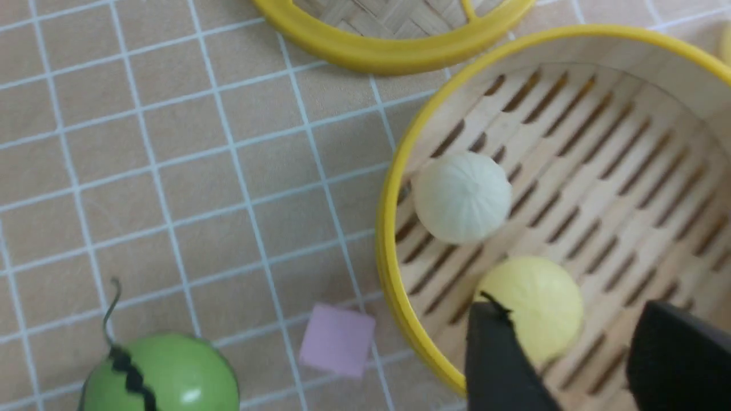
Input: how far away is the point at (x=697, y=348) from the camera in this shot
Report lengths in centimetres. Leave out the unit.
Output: 9.5
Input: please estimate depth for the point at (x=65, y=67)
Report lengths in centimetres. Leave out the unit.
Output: 31.7
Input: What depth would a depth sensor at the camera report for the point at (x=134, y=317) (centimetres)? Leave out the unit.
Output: 29.5
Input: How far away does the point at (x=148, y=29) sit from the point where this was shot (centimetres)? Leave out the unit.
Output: 32.6
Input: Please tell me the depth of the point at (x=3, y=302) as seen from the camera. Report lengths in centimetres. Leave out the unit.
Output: 29.7
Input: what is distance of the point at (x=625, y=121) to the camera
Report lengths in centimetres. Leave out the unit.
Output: 30.0
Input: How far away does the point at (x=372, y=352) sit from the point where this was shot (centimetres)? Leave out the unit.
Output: 29.6
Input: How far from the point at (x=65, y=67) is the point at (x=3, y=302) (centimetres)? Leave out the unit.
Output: 14.4
